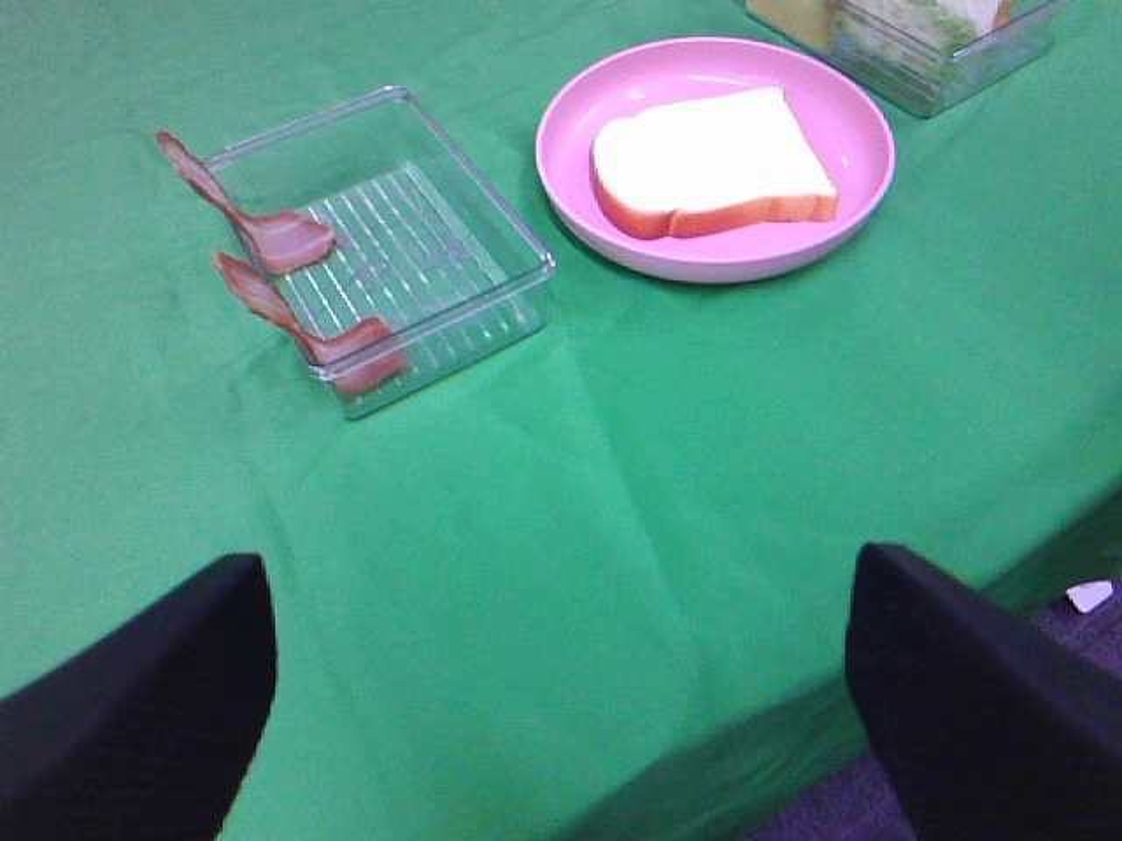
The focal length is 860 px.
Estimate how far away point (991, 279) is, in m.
0.478
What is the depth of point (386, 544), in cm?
39.9
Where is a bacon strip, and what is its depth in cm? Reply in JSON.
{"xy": [290, 240], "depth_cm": 51.9}
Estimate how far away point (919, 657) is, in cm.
10.1
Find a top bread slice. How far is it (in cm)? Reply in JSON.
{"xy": [695, 167], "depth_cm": 50.6}
